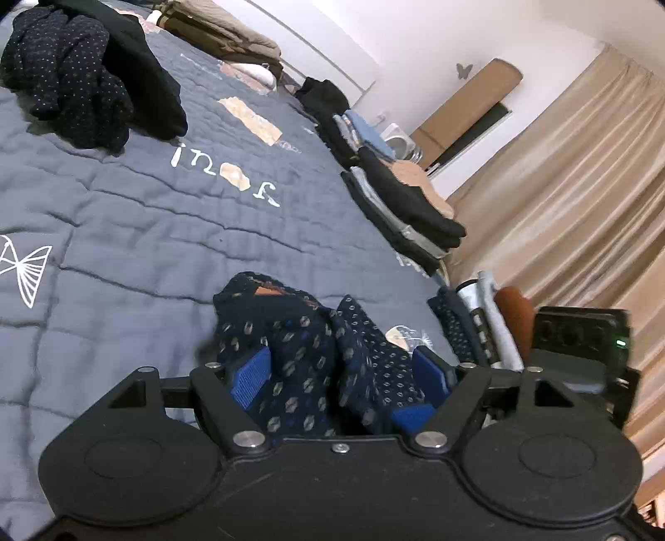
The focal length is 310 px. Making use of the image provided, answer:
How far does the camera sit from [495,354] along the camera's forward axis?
1.837 feet

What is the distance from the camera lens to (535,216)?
1.327m

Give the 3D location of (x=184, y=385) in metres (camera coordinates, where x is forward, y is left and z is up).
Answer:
(0.087, 0.051, -0.035)

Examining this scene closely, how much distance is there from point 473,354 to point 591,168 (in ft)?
4.475

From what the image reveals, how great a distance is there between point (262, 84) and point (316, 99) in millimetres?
343

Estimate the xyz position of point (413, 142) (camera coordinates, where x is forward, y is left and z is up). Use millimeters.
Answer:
(1777, -443, 830)

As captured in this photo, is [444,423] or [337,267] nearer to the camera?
[444,423]

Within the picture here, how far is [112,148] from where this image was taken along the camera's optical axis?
0.250 m

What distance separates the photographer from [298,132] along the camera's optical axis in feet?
3.153

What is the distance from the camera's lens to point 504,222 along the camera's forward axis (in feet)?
4.739

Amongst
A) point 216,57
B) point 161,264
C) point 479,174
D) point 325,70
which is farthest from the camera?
point 479,174

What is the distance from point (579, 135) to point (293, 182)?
5.422 ft

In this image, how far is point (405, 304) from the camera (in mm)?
568

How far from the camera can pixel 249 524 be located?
0.036 m

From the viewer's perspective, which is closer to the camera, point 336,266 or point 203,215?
point 203,215

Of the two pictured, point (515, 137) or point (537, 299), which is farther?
point (515, 137)

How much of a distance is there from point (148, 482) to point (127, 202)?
0.282 metres

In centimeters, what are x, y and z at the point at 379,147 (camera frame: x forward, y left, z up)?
(106.5, -13.6, 46.6)

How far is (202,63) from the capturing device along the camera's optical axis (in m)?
0.761

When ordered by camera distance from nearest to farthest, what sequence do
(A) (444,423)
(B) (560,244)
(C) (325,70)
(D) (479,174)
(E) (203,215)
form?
(A) (444,423)
(E) (203,215)
(B) (560,244)
(C) (325,70)
(D) (479,174)

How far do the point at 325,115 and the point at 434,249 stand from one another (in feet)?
2.569

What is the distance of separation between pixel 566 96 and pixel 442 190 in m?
1.080

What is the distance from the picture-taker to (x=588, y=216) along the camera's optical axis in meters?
1.139
